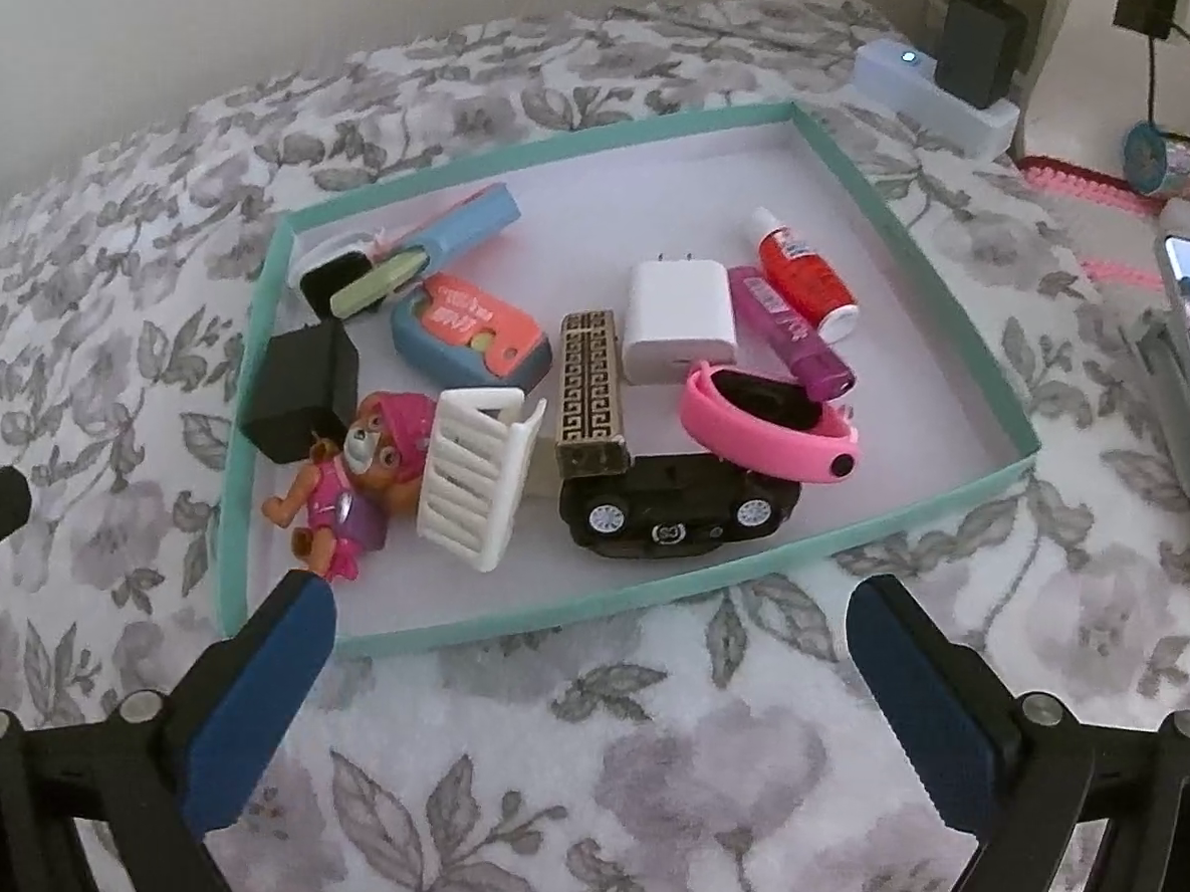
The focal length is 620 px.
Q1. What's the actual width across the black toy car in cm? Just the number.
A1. 3.2

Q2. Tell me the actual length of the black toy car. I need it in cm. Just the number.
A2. 7.2

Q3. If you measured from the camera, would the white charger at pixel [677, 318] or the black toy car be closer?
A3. black toy car

